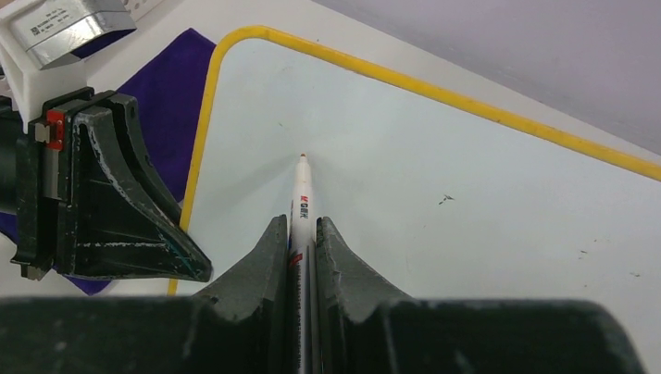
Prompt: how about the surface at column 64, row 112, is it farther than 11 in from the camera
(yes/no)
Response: no

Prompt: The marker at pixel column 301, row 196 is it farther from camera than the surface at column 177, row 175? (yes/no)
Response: no

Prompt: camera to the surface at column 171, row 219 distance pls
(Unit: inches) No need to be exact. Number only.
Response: 9

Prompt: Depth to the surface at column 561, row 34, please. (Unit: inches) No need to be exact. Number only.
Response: 19

